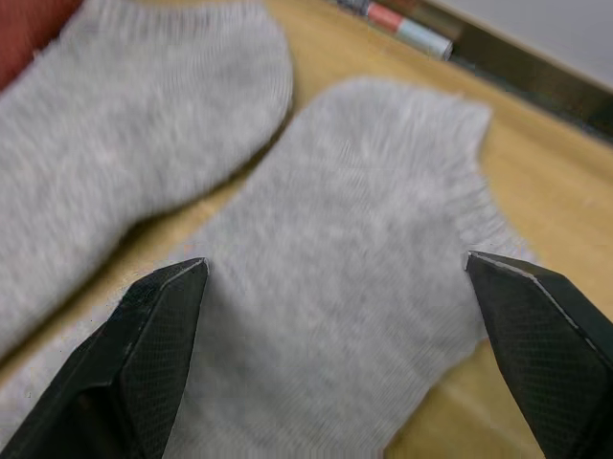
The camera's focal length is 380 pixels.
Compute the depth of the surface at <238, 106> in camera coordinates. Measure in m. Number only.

0.134

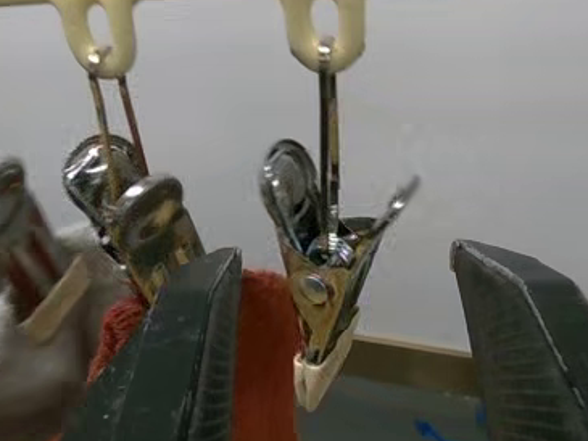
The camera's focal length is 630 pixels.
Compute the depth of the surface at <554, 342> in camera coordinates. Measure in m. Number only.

0.072

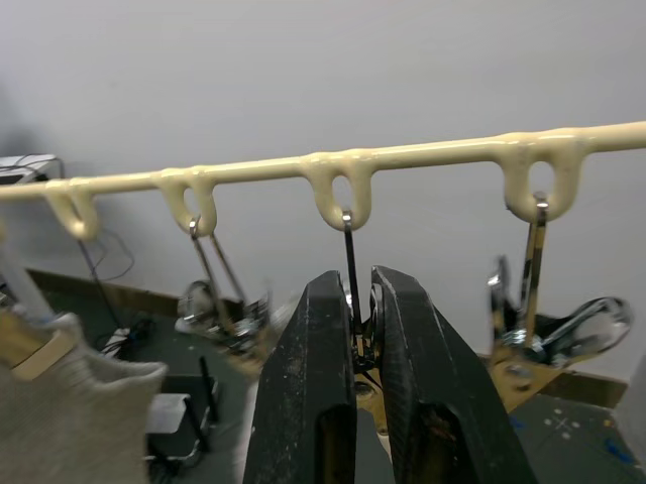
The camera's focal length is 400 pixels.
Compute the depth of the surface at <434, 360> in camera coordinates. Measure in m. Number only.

0.067

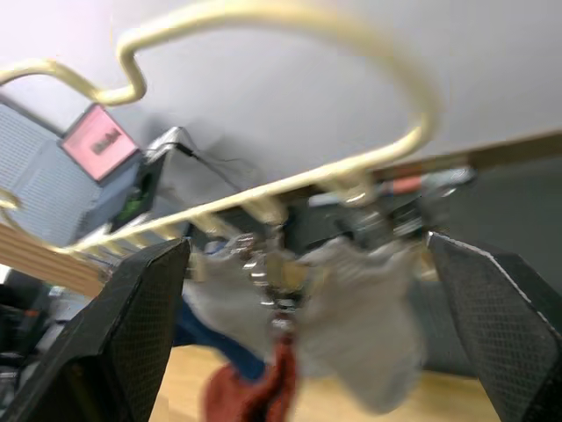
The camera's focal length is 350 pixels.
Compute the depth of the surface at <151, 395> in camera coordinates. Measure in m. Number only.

0.075

